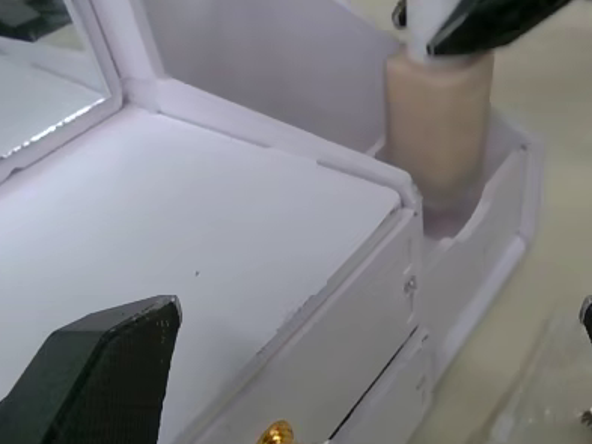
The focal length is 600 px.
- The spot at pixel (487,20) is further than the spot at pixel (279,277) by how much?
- 5.5 cm
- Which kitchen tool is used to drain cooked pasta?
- A colander
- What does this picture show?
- It shows a close view of a white organizer with a mirror and drawers, with a beige bottle at its side compartment.
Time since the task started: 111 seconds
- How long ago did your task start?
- Your task started 111 seconds ago.
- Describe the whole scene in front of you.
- A white box-like organizer with drawers and a mirror stands on a pale beige surface. A bottle of beige liquid is at its side compartment, next to a black gripper tip. More dark gripper parts show at the lower left and right edges.
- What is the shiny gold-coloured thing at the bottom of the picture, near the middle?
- A drawer knob
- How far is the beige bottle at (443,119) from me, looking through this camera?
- 24.0 cm
